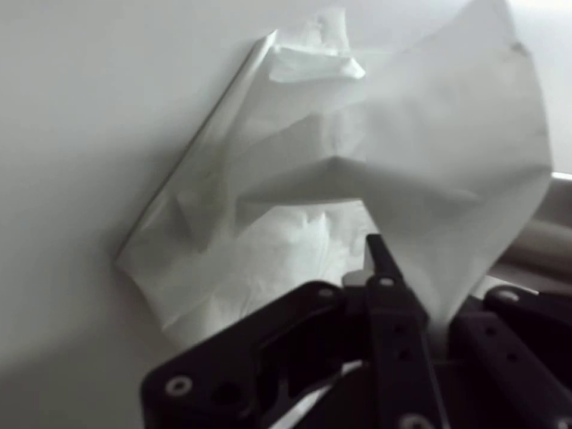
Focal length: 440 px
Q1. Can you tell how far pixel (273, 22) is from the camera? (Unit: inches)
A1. Around 7.7 inches.

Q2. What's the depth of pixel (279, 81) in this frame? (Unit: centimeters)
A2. Maybe 19.9 centimeters.

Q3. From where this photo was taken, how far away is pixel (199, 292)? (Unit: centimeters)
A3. It's roughly 19.8 centimeters from the lens.

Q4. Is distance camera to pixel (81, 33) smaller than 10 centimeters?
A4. Nope

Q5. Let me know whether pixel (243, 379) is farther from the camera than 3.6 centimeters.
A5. Yep

